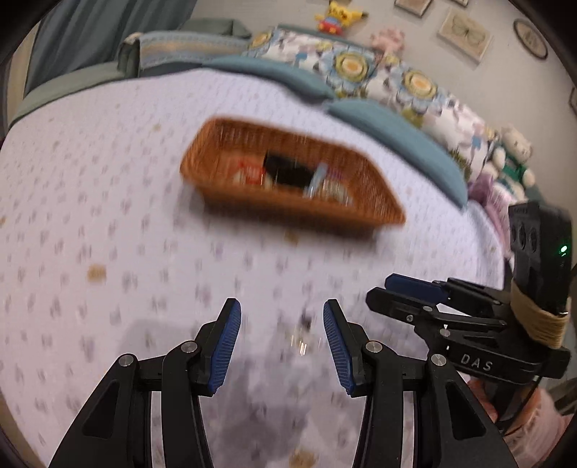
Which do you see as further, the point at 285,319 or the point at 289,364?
the point at 285,319

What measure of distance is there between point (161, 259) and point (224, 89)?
27.92 inches

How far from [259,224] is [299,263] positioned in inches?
2.67

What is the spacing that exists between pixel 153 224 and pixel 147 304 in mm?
92

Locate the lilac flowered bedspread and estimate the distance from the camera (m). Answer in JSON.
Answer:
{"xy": [108, 216], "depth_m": 0.187}

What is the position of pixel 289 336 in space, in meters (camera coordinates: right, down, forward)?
(0.005, 0.078, 0.183)

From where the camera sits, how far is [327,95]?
70.6cm

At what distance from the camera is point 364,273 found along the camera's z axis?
0.873 feet

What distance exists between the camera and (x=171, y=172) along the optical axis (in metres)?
0.273

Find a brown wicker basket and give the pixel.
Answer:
[364,207]

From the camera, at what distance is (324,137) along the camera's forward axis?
1.851 feet

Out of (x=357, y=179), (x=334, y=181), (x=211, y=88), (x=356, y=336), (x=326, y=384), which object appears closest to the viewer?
(x=356, y=336)

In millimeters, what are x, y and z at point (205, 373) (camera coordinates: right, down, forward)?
(-28, 45, 66)

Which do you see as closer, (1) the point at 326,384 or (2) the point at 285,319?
(1) the point at 326,384

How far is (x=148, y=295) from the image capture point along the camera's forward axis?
0.159m

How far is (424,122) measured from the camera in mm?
677

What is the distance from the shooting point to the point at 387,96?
0.718 metres

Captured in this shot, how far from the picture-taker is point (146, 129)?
32.5cm

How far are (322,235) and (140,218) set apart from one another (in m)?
0.223
